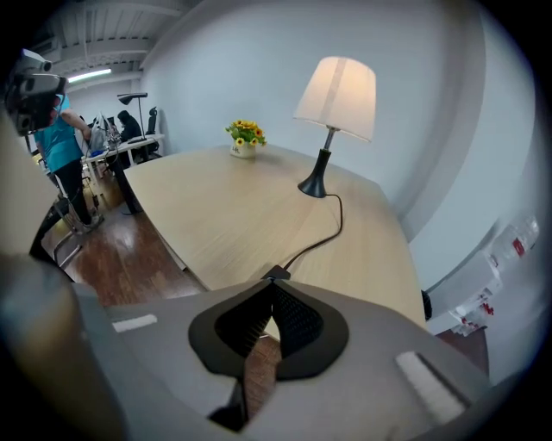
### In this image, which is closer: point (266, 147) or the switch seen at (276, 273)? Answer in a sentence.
Weighing point (266, 147) against the switch seen at (276, 273) for camera distance, the nearer is the switch seen at (276, 273).

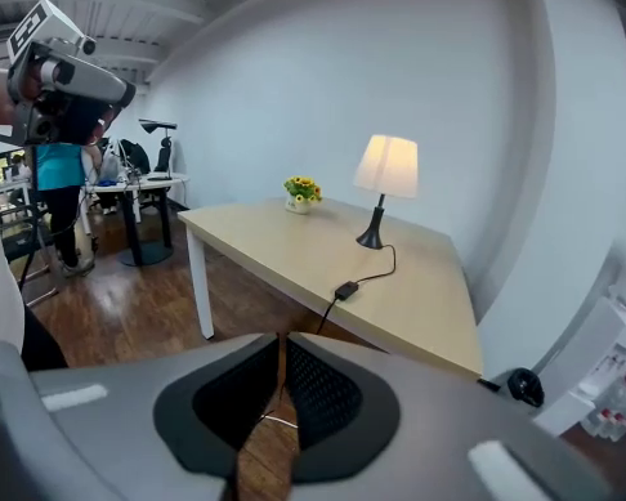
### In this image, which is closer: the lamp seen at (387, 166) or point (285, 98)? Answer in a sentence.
Weighing the lamp seen at (387, 166) against point (285, 98) for camera distance, the nearer is the lamp seen at (387, 166).

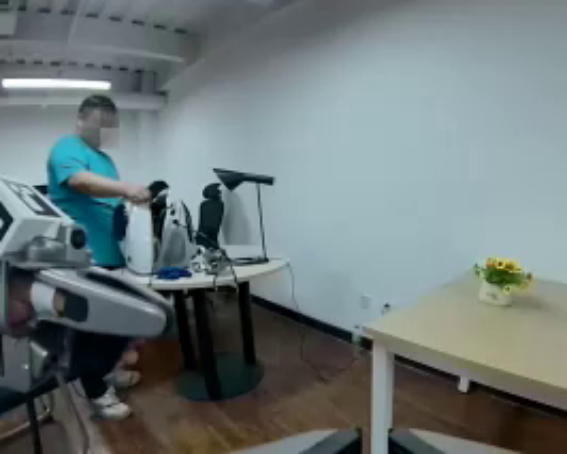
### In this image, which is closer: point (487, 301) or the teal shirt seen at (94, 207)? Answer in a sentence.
Weighing point (487, 301) against the teal shirt seen at (94, 207) for camera distance, the nearer is point (487, 301).

